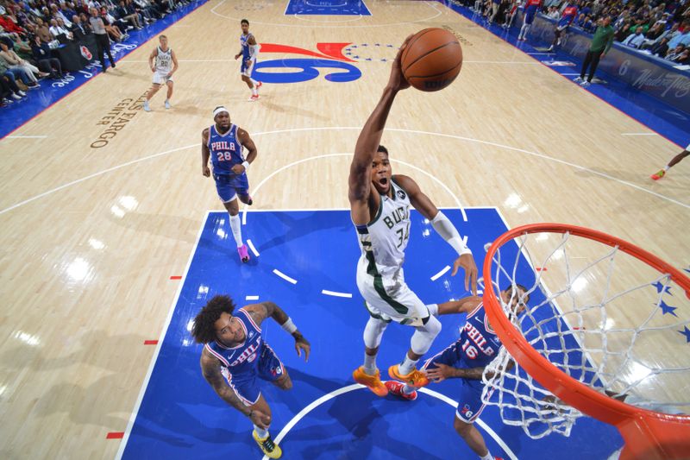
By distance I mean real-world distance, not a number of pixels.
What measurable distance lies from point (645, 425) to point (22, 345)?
5.54 metres

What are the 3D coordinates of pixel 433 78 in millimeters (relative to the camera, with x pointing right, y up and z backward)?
(517, 882, -2100)

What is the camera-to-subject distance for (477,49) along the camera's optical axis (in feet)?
46.2

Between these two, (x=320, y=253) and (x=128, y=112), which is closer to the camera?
(x=320, y=253)

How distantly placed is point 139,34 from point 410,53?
17162mm

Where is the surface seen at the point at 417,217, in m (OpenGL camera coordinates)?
(1.18, 0.19, -5.80)

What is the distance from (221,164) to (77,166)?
4310mm

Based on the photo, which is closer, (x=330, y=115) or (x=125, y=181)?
(x=125, y=181)

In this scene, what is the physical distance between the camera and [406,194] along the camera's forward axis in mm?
2807

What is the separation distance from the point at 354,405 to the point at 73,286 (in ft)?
13.0

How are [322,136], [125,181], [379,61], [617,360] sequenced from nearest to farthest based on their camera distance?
[617,360] < [125,181] < [322,136] < [379,61]

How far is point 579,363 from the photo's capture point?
396 centimetres

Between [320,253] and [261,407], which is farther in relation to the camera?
[320,253]

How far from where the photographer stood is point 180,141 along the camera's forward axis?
7754 mm

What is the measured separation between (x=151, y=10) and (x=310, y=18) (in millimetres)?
7358

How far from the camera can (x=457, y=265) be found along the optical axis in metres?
2.66

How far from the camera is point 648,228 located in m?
5.82

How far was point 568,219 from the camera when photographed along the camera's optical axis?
595cm

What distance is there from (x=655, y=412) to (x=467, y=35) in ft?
57.1

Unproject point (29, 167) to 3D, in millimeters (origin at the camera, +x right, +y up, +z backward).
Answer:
(-5990, 1180, -6828)

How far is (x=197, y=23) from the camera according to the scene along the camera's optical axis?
54.0ft

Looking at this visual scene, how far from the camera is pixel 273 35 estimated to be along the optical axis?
48.4ft

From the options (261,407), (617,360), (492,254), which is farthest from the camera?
(617,360)
